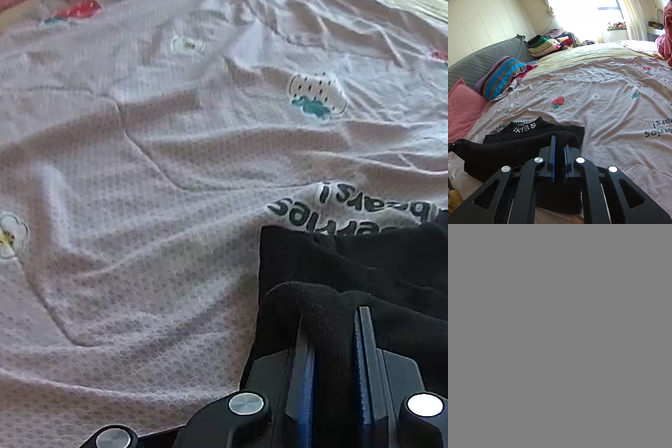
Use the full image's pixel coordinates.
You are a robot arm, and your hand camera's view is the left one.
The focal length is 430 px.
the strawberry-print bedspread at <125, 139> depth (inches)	12.1
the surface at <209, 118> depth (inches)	13.2
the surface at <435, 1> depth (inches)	30.4
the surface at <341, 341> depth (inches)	4.0
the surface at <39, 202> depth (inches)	10.1
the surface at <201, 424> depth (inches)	2.9
